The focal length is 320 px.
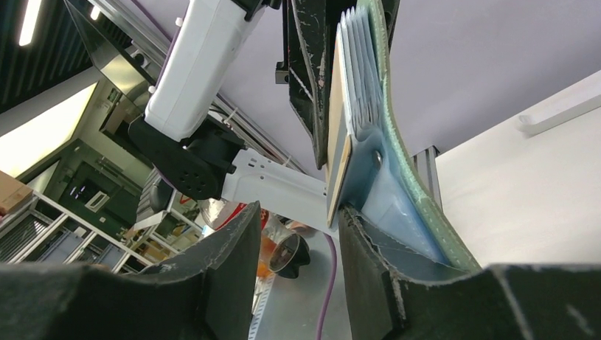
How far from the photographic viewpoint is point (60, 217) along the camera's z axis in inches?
120.70

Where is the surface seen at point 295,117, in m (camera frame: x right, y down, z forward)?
(-0.012, -0.119, 0.724)

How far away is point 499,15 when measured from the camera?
1.674 ft

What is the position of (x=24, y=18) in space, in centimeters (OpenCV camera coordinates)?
(-237.7, -130.3, 275.1)

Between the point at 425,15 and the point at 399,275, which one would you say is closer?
the point at 399,275

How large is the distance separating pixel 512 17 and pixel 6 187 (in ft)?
12.30

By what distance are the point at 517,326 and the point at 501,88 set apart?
672mm

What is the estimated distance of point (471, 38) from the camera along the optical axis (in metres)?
0.54

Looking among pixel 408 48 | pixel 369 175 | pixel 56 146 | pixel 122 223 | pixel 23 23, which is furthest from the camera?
pixel 122 223

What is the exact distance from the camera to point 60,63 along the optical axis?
3.70m

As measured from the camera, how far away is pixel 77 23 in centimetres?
58.7

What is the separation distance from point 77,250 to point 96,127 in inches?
102.35

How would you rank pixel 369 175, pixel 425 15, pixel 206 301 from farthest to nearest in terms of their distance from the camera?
pixel 425 15, pixel 369 175, pixel 206 301

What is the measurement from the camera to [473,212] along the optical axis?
49.5 centimetres

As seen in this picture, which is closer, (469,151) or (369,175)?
(369,175)

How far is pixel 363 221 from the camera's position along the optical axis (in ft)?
0.37

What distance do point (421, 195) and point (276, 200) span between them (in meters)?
0.32

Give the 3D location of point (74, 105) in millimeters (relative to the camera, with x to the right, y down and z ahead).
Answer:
(-2993, -848, 4199)

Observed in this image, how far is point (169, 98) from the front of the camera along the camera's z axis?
34.4 centimetres

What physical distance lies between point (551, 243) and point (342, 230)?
1.276ft

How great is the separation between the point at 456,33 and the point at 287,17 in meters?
0.46

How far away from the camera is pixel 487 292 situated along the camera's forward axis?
0.108 feet

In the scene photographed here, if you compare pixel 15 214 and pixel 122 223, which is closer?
pixel 15 214
